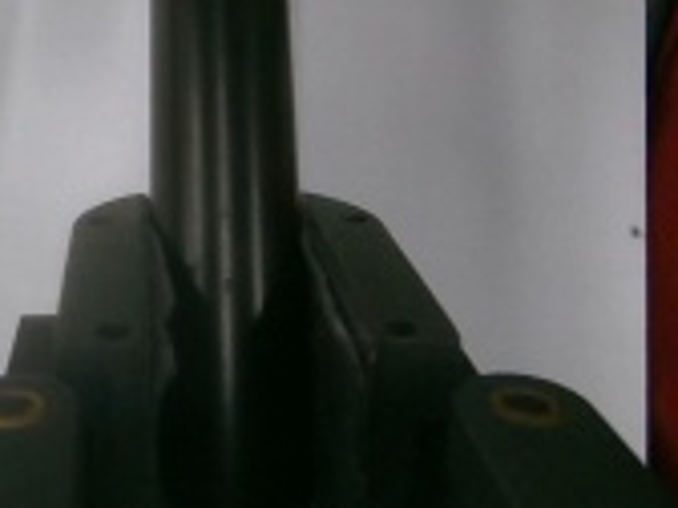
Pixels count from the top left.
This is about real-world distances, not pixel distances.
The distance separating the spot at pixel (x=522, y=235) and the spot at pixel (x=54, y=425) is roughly 13 cm.
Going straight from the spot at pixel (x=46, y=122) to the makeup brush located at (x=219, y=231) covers 8 cm.
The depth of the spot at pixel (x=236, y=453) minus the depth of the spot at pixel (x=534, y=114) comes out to -11 cm.
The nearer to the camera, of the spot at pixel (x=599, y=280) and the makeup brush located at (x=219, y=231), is the makeup brush located at (x=219, y=231).
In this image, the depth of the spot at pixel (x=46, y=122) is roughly 16 cm.
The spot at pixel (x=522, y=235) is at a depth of 18 cm.
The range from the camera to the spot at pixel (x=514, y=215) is 18 cm.
